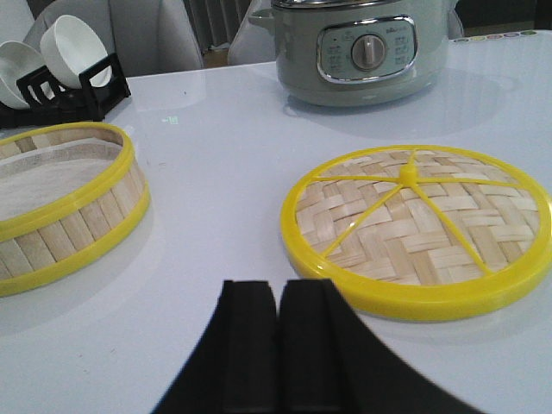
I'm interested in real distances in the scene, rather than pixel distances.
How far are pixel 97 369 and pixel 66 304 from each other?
0.273 feet

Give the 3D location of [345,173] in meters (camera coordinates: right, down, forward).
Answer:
(0.068, -0.022, 0.403)

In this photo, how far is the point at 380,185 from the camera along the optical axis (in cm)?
36.3

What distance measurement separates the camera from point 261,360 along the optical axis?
0.085 meters

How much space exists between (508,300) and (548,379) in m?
0.053

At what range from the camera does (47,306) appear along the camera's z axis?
353mm

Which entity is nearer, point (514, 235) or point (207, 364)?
point (207, 364)

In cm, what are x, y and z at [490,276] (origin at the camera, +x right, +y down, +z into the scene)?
(14.4, 5.3, 28.4)

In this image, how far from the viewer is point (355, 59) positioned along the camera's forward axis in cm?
51.8

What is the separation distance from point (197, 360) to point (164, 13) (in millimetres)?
969

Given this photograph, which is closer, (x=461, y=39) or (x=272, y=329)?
(x=272, y=329)

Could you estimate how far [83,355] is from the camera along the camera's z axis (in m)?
0.306

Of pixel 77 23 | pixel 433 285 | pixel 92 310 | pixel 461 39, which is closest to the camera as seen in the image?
pixel 433 285

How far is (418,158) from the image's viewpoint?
15.93 inches

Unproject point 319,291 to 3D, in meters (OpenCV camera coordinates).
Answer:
(0.012, 0.024, 0.109)

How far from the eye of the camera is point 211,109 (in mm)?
677

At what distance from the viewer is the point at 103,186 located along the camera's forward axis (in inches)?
15.27

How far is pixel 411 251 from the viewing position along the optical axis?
30.5 centimetres

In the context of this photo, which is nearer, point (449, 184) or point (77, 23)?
point (449, 184)

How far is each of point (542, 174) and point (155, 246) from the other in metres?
0.373

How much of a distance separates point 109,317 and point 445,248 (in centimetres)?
25.7

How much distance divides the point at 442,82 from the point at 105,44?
2.531 ft

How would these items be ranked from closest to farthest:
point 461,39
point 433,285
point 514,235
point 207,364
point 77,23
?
point 207,364 < point 433,285 < point 514,235 < point 77,23 < point 461,39
